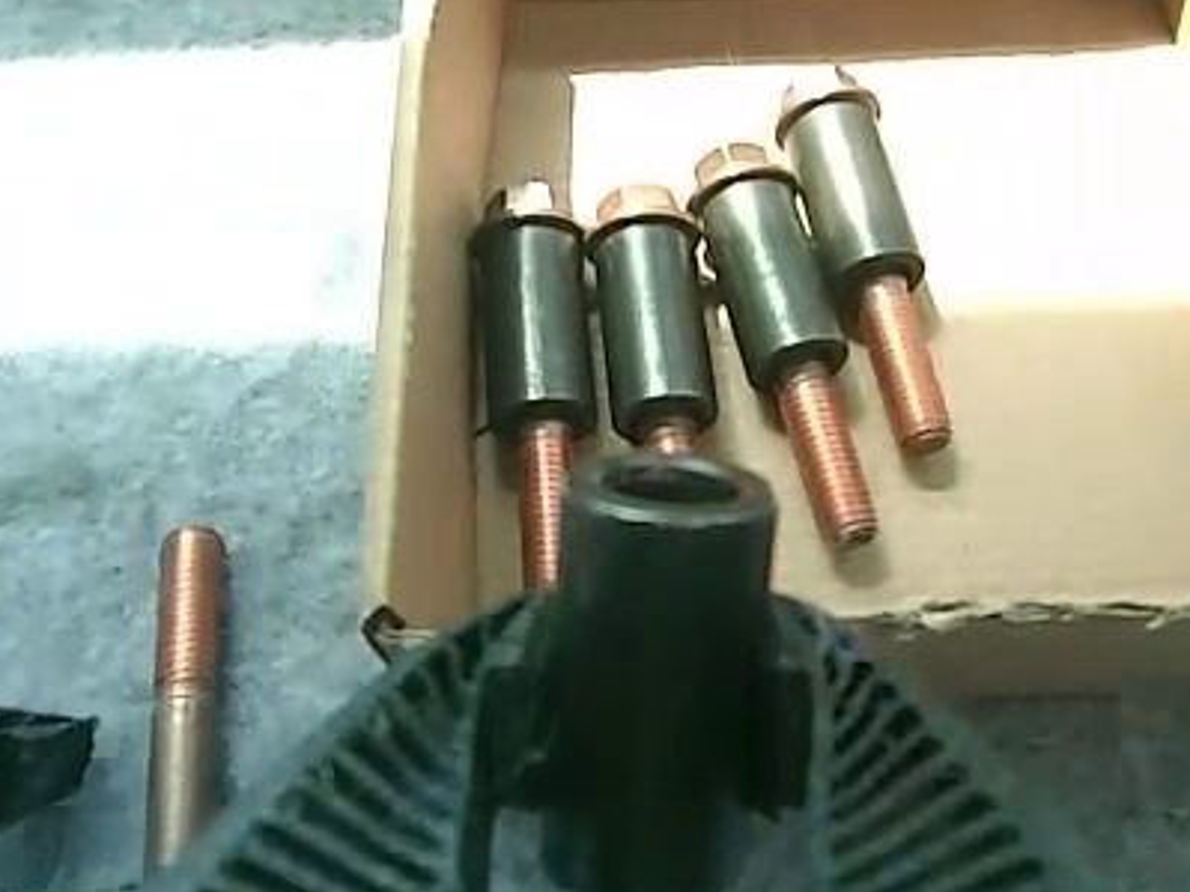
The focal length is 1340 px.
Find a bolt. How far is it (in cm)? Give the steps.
Position in the image: (827, 123)
Endpoints: (816, 85), (937, 450)
Size in pixels = sqrt((937 - 816)^2 + (450 - 85)^2) = 385 px
Real size ≈ 7.1 cm
Depth = focal length * real size / size in pixels = 1340 * 7.1 / 385 = 24.7 cm
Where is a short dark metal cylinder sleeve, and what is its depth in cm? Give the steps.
Position in the image: (773, 293)
Endpoints: (719, 280), (813, 248)
Size in pixels = sqrt((813 - 719)^2 + (280 - 248)^2) = 99 px
Real size ≈ 1.7 cm
Depth = focal length * real size / size in pixels = 1340 * 1.7 / 99 = 23.0 cm
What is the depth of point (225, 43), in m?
0.275
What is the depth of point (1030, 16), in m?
0.280
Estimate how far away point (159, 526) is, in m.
0.220
